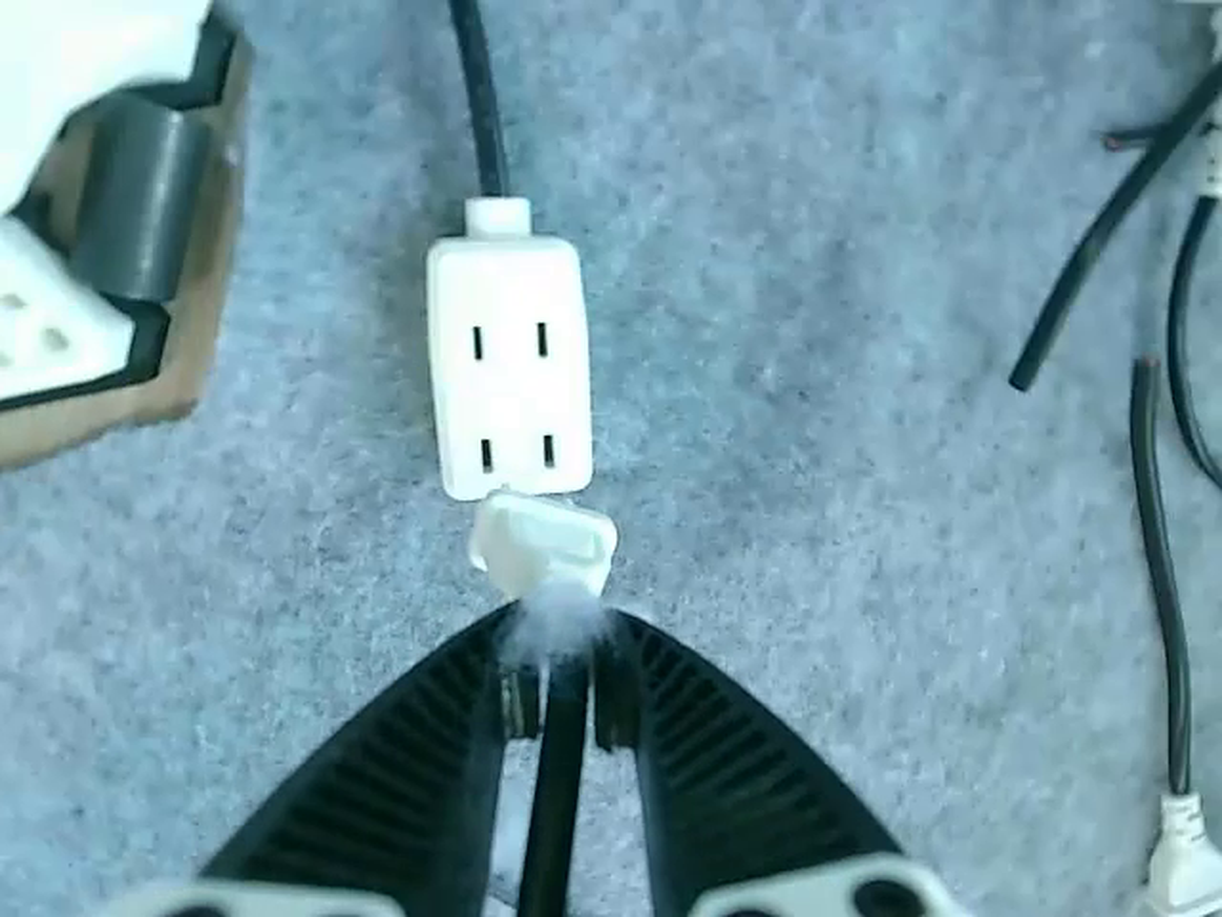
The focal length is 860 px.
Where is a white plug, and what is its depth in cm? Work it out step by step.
Pixel: (506, 300)
Edge pixels: (431, 352), (587, 341)
Apparent span = √((587 − 431)² + (352 − 341)²) = 156 px
Actual span ≈ 2.9 cm
Depth = focal length × actual span / apparent span = 860 × 2.9 / 156 = 16.0 cm
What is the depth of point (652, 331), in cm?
18.4
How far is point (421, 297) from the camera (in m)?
0.171
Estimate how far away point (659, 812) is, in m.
0.090
